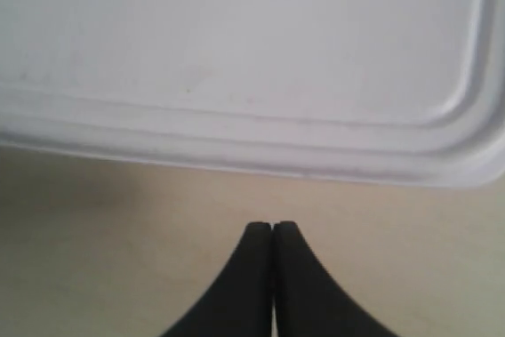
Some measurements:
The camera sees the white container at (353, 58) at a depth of 0.175 meters.
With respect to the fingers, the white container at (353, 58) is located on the right.
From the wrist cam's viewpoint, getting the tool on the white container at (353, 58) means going up.
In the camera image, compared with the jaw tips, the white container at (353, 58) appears higher.
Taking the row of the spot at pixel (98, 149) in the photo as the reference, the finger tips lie below it.
